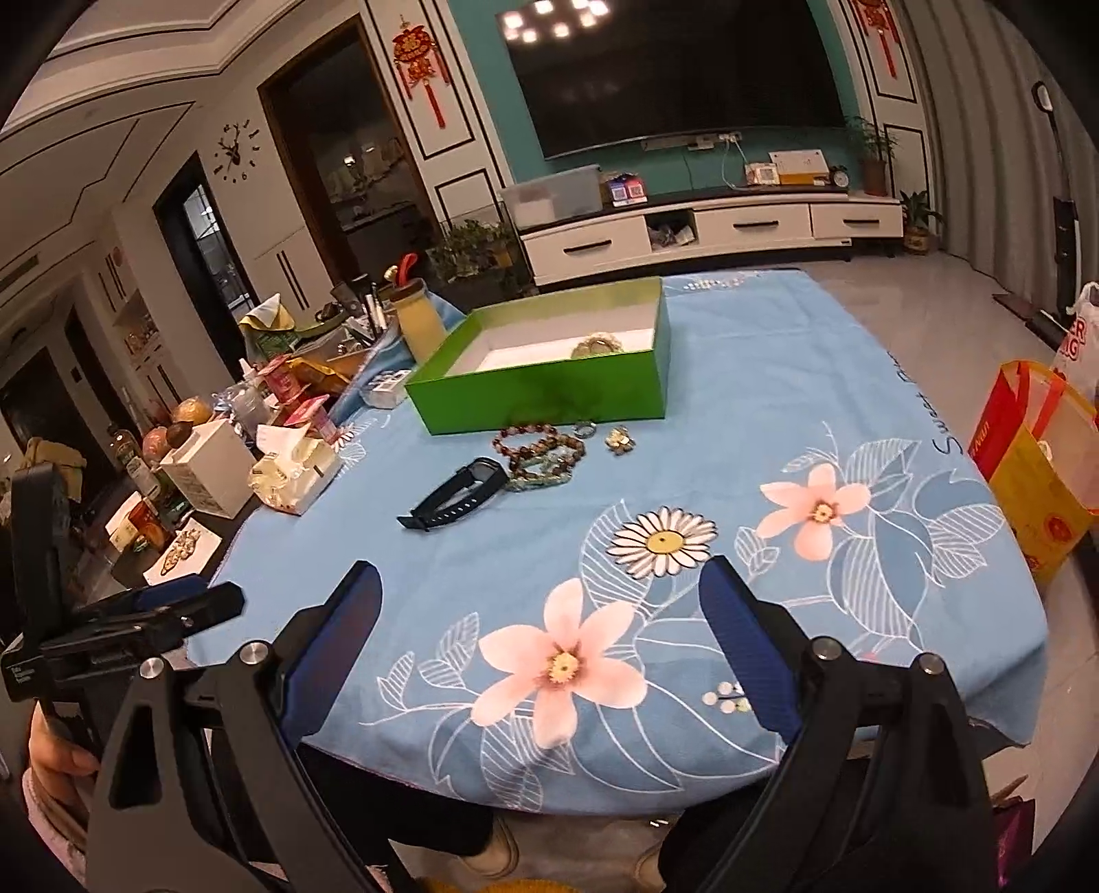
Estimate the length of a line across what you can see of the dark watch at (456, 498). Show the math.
Actual size ≈ 9.6 cm
Endpoints: (416, 530), (499, 464)
Size in the image = √((499 - 416)² + (530 - 464)²) = 106 px
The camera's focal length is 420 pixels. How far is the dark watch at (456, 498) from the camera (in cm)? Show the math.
Depth = focal length · actual size / size in the image = 420 · 9.6 / 106 = 38.0 cm
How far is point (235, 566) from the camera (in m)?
0.401
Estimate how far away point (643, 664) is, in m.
0.217
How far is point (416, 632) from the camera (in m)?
0.278
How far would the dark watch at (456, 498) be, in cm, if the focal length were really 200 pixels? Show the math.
Depth = focal length · actual size / size in the image = 200 · 9.6 / 106 = 18.1 cm
